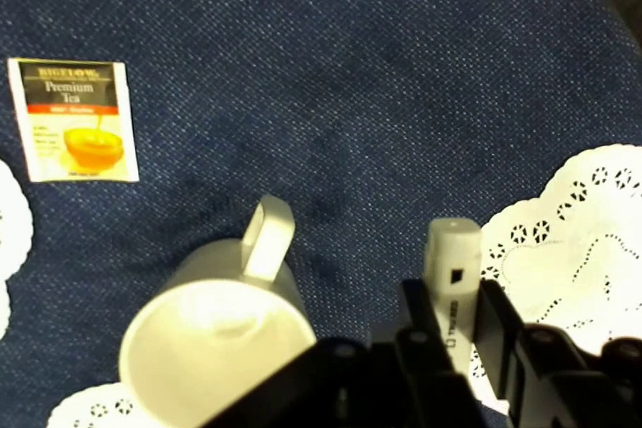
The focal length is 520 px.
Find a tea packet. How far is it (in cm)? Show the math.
Position in the image: (74, 120)
Edges: (66, 60), (80, 180)
Apparent size = √((80 − 66)² + (180 − 60)²) = 121 px
Real size ≈ 6.3 cm
Distance = focal length × real size / apparent size = 520 × 6.3 / 121 = 27.1 cm
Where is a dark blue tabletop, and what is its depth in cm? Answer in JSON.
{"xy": [350, 106], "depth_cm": 31.0}
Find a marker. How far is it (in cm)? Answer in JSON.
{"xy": [453, 258], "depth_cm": 15.8}
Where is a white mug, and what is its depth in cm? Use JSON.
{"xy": [208, 354], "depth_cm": 32.0}
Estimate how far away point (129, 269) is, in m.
0.319
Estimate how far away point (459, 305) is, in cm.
16.1
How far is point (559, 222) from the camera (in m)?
0.364
